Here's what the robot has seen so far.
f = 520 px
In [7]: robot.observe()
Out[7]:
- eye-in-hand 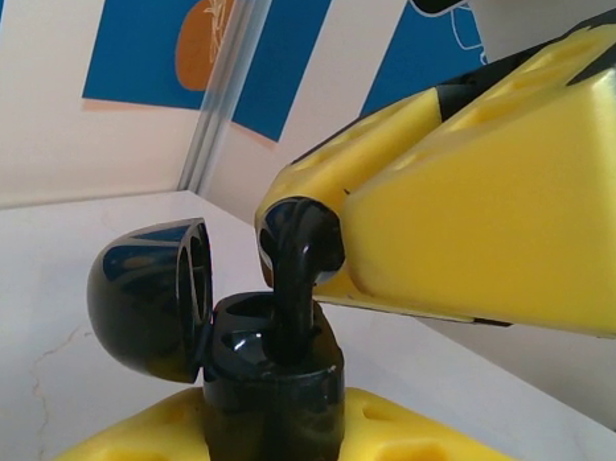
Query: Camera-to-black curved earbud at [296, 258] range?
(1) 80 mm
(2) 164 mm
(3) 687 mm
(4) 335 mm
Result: 1
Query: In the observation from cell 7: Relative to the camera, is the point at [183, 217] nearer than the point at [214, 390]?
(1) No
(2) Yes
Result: 1
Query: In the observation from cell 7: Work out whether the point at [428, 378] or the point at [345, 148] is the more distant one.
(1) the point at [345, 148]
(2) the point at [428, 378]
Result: 2
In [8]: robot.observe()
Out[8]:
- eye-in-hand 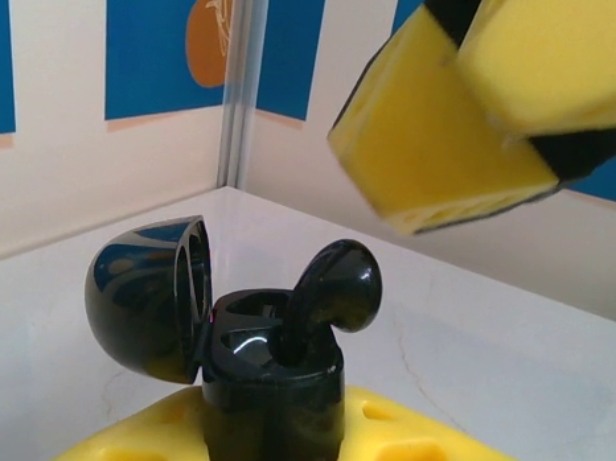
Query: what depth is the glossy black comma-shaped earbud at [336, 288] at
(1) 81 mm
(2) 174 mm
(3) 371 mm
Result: 1
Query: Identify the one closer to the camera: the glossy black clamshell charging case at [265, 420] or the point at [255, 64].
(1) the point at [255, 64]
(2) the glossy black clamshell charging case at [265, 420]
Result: 2
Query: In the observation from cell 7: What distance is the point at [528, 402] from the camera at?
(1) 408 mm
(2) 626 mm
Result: 2
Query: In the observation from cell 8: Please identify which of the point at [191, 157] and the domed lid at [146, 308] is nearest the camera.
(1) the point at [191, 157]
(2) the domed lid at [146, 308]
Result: 2
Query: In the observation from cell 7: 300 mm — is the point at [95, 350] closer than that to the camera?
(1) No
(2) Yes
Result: 1
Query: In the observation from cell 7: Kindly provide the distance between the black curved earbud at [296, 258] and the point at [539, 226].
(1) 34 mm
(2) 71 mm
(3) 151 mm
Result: 1
